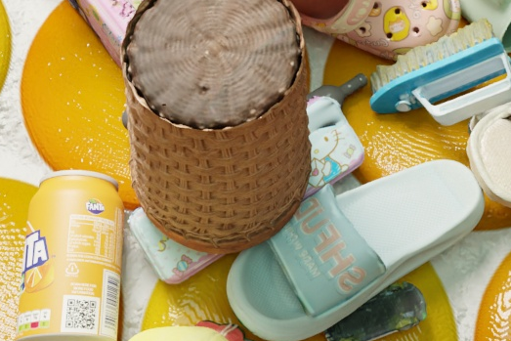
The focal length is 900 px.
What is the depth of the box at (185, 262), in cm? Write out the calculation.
Edges: (146, 253), (350, 125)
Actual size: about 21.1 cm
Apparent size = sqrt((350 - 146)^2 + (253 - 125)^2) = 241 px
Depth = focal length * actual size / apparent size = 900 * 21.1 / 241 = 78.8 cm
